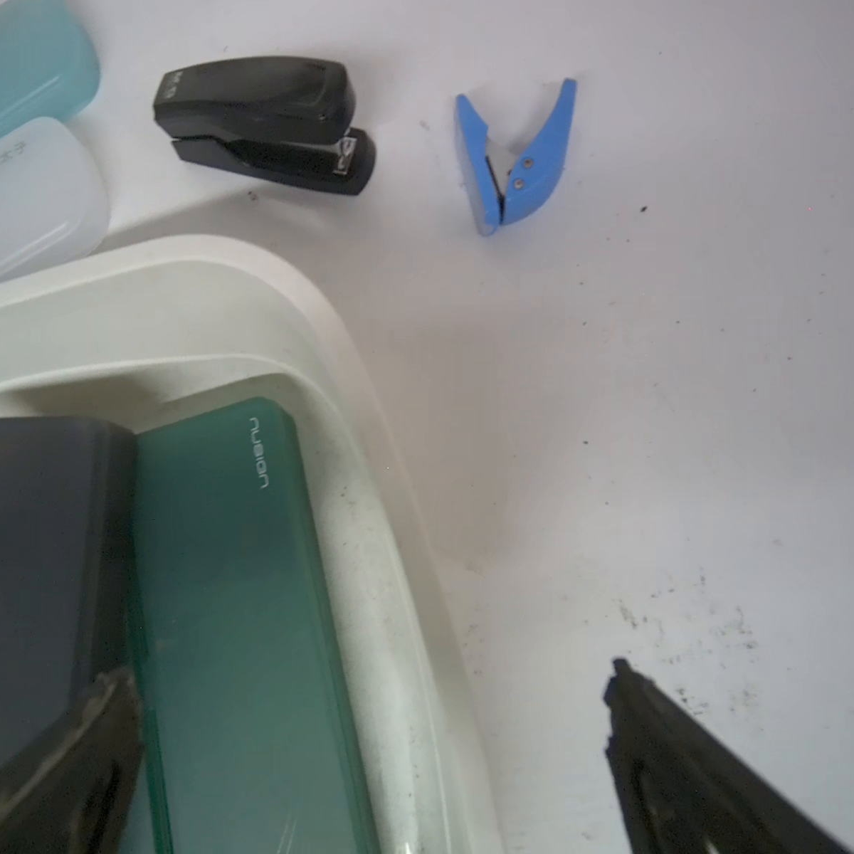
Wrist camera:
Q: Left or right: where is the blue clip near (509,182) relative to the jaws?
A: right
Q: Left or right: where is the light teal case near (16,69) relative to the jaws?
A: left
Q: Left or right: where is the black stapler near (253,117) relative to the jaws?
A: left
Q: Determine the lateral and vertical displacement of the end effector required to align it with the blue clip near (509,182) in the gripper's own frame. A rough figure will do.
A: right 6 centimetres, up 8 centimetres
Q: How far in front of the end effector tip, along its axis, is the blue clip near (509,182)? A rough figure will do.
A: 16 centimetres
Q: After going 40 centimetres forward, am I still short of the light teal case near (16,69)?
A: nope
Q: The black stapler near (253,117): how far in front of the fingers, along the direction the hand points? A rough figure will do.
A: 18 centimetres
